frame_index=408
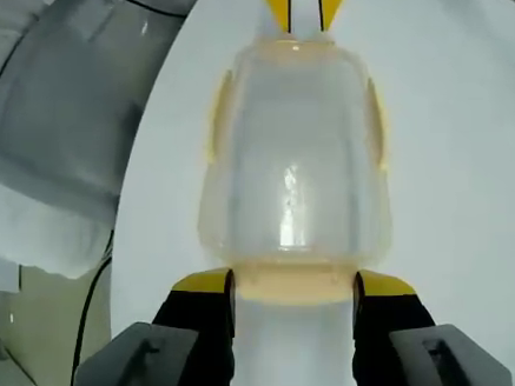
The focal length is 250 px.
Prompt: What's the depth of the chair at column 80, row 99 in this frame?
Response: In camera coordinates, the chair at column 80, row 99 has a depth of 22.0 cm.

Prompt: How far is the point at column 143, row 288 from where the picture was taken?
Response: The depth of the point at column 143, row 288 is 21.2 cm.

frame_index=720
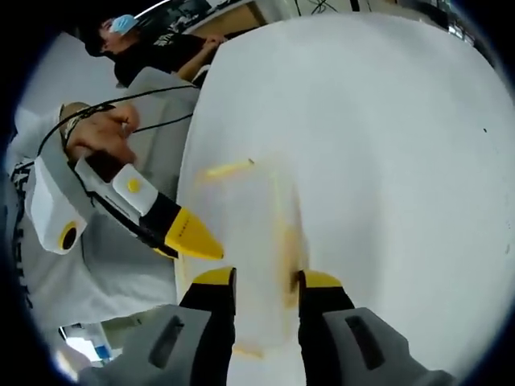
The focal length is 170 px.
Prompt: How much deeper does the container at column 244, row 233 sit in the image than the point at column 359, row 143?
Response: The depth gap between the point at column 359, row 143 and the farther container at column 244, row 233 is 3.8 cm.

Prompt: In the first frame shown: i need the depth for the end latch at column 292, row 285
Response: The camera depth at the end latch at column 292, row 285 is 12.1 cm.

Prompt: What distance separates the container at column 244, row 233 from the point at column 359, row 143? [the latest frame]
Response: Measured point to point, the container at column 244, row 233 and the point at column 359, row 143 are 18.3 cm apart.

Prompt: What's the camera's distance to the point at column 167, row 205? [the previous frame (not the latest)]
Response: Measured from the camera, the point at column 167, row 205 is 23.2 cm away.

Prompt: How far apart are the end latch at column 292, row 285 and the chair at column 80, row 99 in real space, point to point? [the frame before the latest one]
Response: Between the end latch at column 292, row 285 and the chair at column 80, row 99, the distance is 28.5 cm.

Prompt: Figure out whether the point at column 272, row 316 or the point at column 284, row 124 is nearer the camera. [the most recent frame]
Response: Of the point at column 284, row 124 and the point at column 272, row 316, nearest the camera position is the point at column 272, row 316.

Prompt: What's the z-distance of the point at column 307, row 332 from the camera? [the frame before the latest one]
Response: Looking through the camera, the point at column 307, row 332 is about 18.2 cm away.

